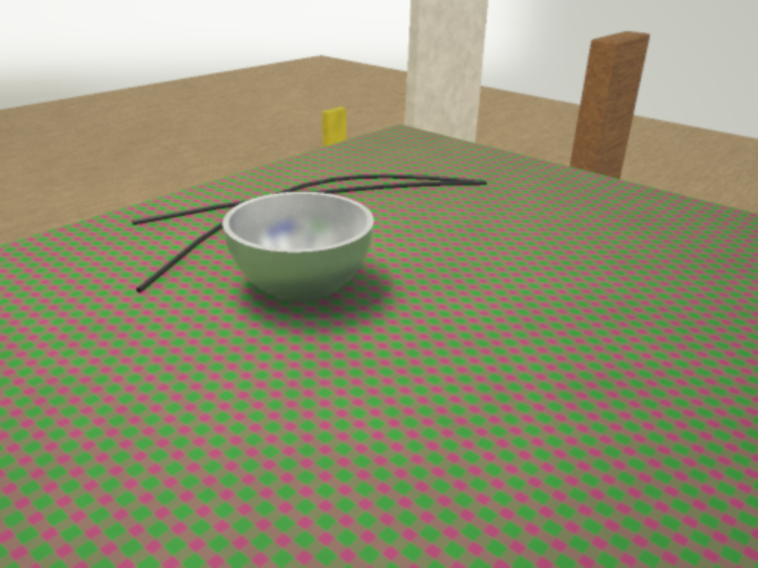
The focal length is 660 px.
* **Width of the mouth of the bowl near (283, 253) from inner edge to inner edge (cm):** 11.3
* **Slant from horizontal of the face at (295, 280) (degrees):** 69
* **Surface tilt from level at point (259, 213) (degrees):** 82
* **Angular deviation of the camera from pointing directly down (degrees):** 61
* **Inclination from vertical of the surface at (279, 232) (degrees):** 27
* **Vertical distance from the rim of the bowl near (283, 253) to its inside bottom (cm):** 6.0
